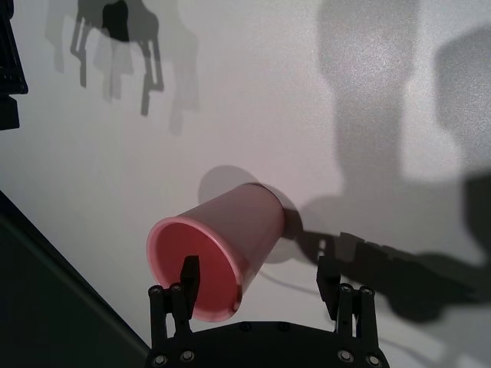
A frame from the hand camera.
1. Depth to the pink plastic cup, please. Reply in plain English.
The pink plastic cup has a depth from the camera of 16.4cm.
